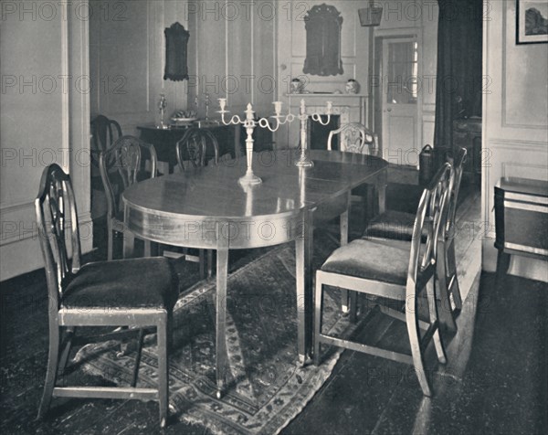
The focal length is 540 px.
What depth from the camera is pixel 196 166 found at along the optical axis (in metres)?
3.91

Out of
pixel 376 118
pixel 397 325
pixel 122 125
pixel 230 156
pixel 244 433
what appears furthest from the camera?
pixel 376 118

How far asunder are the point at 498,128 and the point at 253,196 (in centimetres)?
236

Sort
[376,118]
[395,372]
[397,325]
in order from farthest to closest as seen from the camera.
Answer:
[376,118] → [397,325] → [395,372]

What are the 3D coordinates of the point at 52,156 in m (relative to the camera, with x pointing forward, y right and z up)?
(4.11, -1.69, 0.46)

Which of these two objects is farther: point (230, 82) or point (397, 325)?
point (230, 82)

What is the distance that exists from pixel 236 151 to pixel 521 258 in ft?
12.8

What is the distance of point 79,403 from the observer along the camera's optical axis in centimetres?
230

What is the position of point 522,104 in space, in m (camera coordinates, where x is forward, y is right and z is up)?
(3.94, 1.82, 0.83)

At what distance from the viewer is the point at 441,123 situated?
27.8 feet

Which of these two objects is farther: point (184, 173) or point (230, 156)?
point (230, 156)

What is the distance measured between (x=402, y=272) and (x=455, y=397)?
23.0 inches

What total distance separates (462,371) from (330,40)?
24.4 feet

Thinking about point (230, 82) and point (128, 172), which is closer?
point (128, 172)

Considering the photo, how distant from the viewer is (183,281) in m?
3.77

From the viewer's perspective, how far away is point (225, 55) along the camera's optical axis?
25.9 feet

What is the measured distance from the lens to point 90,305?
213 centimetres

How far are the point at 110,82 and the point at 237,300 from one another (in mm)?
3582

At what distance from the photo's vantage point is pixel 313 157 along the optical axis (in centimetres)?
404

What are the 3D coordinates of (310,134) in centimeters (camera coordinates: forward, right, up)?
(931, 62, 143)

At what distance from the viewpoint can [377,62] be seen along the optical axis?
9.37 m

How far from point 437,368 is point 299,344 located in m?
0.68

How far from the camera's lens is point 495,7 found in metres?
3.89
